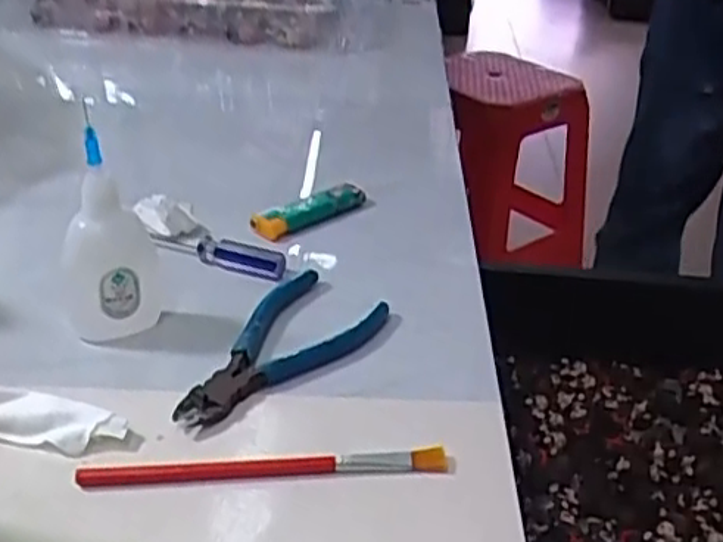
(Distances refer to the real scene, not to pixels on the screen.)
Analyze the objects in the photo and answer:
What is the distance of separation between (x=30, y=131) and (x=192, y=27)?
0.808 ft

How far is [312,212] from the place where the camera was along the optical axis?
518 millimetres

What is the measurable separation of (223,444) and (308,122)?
0.51 meters

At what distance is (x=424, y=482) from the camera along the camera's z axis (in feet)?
1.12

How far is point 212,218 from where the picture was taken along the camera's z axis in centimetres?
88.6

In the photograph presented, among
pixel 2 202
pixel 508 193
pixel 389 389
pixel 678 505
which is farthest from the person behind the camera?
pixel 508 193

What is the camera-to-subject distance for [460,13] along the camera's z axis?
1939mm

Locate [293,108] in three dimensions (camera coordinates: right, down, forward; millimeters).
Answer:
(-63, -153, 809)

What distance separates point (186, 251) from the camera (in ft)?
1.57

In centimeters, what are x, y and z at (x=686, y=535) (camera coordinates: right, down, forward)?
(25.8, 21.0, 67.0)

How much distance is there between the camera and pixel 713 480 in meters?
0.73

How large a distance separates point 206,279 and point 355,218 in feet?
0.36

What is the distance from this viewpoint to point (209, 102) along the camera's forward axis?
2.748 feet

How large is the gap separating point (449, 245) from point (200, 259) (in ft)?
0.47

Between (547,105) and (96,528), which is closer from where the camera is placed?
(96,528)

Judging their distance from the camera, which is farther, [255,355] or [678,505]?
[678,505]

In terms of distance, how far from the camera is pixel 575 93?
136.2cm

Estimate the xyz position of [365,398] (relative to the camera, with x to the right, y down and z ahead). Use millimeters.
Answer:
(2, 58, 387)

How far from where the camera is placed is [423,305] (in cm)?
44.8

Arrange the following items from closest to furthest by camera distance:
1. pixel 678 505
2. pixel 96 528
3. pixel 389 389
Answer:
pixel 96 528 < pixel 389 389 < pixel 678 505

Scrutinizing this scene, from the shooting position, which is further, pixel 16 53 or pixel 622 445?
pixel 16 53

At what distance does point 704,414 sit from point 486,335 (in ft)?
1.52

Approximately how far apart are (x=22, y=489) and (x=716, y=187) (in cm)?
106.5
